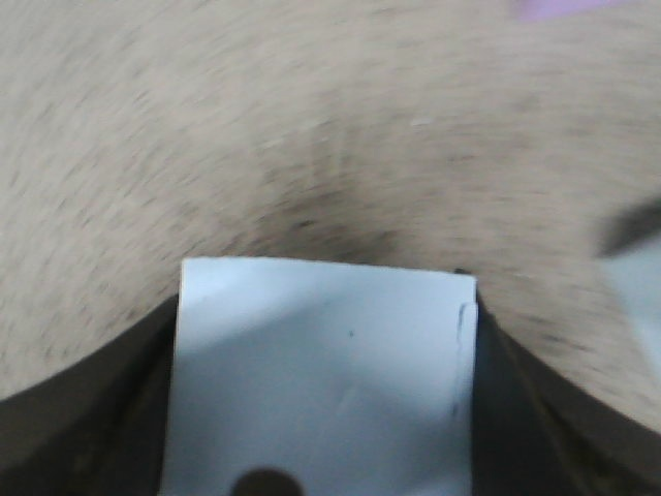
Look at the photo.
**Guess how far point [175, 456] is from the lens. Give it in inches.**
3.7 inches

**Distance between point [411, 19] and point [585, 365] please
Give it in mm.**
150 millimetres

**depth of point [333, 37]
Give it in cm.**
21.0 centimetres

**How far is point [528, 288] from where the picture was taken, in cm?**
19.2 centimetres

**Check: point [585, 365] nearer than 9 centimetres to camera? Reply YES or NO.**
NO

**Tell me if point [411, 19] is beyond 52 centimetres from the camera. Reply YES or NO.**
NO

